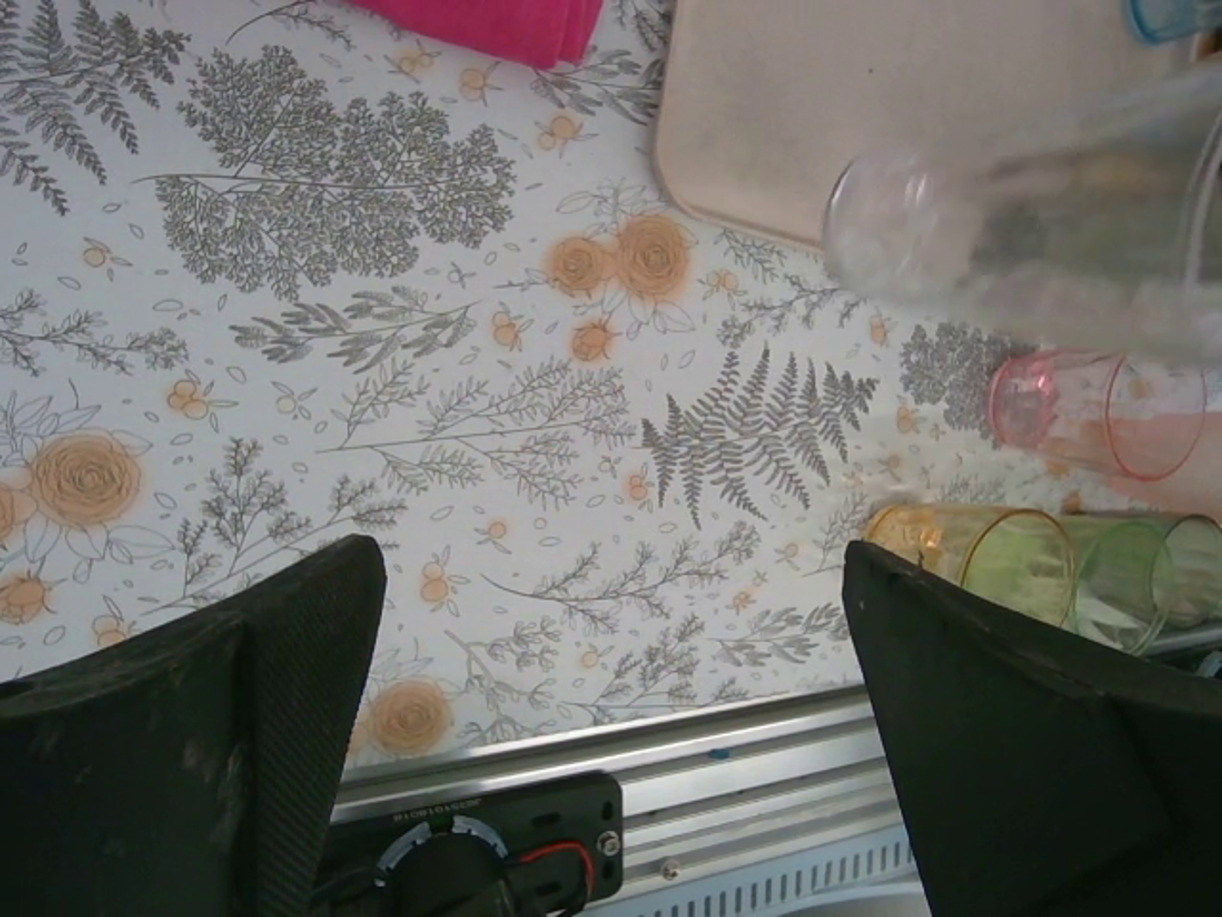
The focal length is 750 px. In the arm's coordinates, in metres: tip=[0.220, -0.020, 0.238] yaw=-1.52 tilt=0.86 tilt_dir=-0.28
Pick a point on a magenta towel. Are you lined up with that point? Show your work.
Magenta towel: pixel (541, 33)
Spot straight below the gripper: (447, 465)
Error right in the image ≈ 0.040 m
Error up in the image ≈ 0.197 m
Image right, in the arm's axes = (cos(yaw), sin(yaw)) = (cos(-1.52), sin(-1.52)) = (0.051, -0.999)
Image up, in the arm's axes = (-sin(yaw), cos(yaw)) = (0.999, 0.051)
Move = error right × image right + error up × image up = 0.040 × (0.051, -0.999) + 0.197 × (0.999, 0.051) = (0.199, -0.030) m
Target = tip + move = (0.220, -0.020) + (0.199, -0.030) = (0.419, -0.050) m
Distance to move = √(0.199² + (-0.030)²) = 0.201 m
Lined up (within 0.02 m)? 0.201 ≥ 0.02, so no
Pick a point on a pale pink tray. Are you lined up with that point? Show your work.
Pale pink tray: pixel (783, 86)
Spot straight below the gripper: (447, 465)
Error right in the image ≈ 0.185 m
Error up in the image ≈ 0.204 m
Image right, in the arm's axes = (cos(yaw), sin(yaw)) = (cos(-1.52), sin(-1.52)) = (0.051, -0.999)
Image up, in the arm's axes = (-sin(yaw), cos(yaw)) = (0.999, 0.051)
Move = error right × image right + error up × image up = 0.185 × (0.051, -0.999) + 0.204 × (0.999, 0.051) = (0.213, -0.174) m
Target = tip + move = (0.220, -0.020) + (0.213, -0.174) = (0.433, -0.194) m
Distance to move = √(0.213² + (-0.174)²) = 0.275 m
Lined up (within 0.02 m)? 0.275 ≥ 0.02, so no
